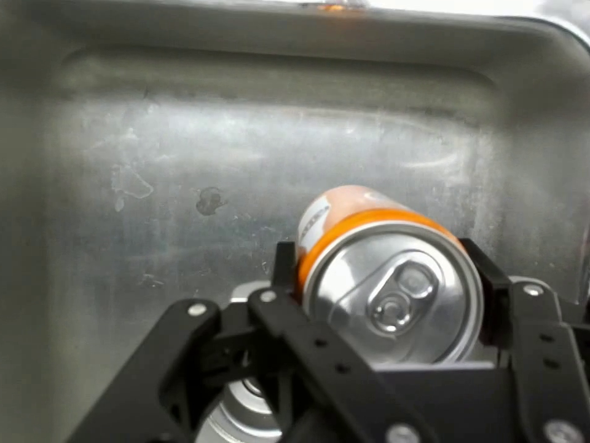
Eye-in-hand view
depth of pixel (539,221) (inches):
12.1
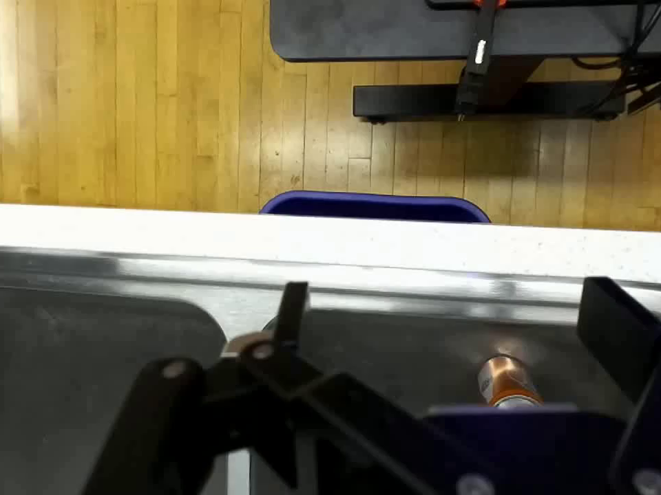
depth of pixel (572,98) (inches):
41.6
